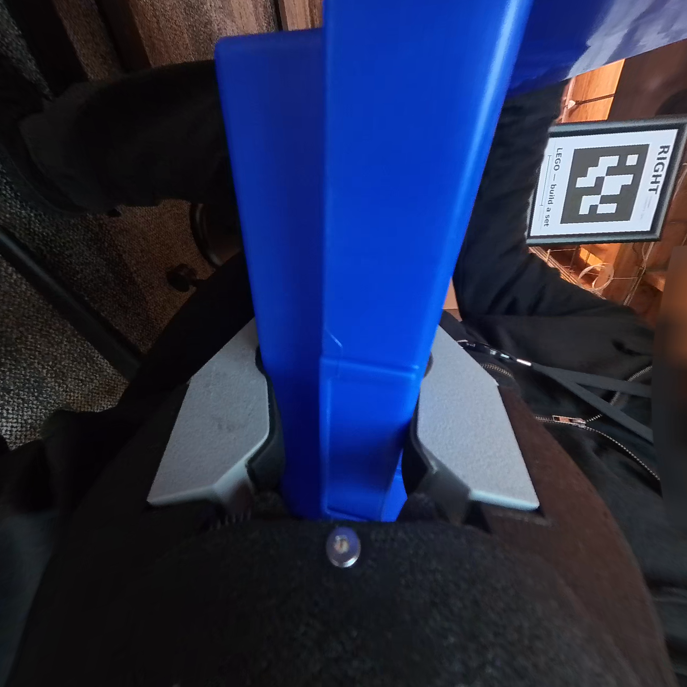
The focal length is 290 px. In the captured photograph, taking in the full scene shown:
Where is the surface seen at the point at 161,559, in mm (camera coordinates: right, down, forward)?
(-30, 36, 49)

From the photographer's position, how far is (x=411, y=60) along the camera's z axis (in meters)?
0.04

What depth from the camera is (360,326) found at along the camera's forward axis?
6.5 centimetres

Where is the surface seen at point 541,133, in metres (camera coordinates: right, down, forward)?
(0.235, -0.249, 0.344)

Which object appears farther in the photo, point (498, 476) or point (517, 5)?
point (498, 476)

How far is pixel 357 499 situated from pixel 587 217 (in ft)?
2.85

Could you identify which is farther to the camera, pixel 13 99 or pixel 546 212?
pixel 546 212

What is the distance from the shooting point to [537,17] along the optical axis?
0.215 ft

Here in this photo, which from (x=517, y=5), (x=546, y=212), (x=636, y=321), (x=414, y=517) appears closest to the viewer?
(x=517, y=5)

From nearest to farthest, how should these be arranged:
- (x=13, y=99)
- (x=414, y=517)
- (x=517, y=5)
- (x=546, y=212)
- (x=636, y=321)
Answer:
1. (x=517, y=5)
2. (x=414, y=517)
3. (x=636, y=321)
4. (x=13, y=99)
5. (x=546, y=212)

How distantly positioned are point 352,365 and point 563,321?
40.7 cm

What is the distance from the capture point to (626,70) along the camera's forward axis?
2.66 metres

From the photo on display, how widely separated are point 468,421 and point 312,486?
0.06 m

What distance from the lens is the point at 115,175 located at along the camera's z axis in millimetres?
386

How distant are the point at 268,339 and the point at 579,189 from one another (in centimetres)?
86.5

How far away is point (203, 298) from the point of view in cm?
31.5

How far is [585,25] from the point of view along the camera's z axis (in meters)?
0.07

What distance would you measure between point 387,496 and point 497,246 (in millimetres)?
415

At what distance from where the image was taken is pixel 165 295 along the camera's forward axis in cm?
73.5

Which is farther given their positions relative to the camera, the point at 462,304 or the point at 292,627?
the point at 462,304

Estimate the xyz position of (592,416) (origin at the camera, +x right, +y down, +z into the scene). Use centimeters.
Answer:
(23.6, 6.9, 27.5)

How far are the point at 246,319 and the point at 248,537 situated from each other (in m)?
0.27

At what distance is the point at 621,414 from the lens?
0.26 meters
